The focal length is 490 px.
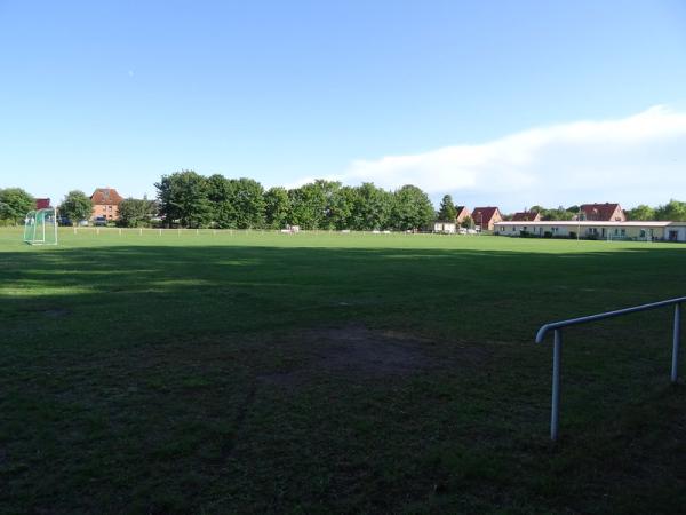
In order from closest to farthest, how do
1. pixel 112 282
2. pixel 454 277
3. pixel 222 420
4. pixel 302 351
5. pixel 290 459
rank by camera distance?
pixel 290 459 < pixel 222 420 < pixel 302 351 < pixel 112 282 < pixel 454 277

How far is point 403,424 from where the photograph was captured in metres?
5.12

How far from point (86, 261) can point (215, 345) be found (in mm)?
18694

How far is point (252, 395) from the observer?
5.88 meters

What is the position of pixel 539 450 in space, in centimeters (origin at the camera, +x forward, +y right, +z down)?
(458, 185, 182)

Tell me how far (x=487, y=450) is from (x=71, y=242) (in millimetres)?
46179

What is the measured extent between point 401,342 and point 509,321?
3397mm

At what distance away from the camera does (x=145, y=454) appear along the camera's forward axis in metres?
4.30

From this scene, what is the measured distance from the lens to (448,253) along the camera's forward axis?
117ft

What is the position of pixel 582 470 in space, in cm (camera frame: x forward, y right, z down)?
(421, 207, 185)

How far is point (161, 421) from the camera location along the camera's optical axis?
5.03 m

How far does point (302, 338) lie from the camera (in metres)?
8.87

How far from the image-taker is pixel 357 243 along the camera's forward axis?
52.7 m

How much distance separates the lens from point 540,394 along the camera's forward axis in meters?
6.15

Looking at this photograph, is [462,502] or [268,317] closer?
[462,502]

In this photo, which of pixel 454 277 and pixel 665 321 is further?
pixel 454 277

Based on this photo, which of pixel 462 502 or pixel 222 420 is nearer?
pixel 462 502

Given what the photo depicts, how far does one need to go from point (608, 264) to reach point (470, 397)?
2614 cm

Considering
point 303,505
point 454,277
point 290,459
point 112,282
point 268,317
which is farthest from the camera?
point 454,277

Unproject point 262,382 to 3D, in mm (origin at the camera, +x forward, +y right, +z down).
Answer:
(6336, -1050, 1632)

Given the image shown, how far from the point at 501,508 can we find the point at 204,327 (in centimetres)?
716

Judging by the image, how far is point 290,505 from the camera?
11.8 ft

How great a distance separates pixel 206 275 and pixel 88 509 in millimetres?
15871
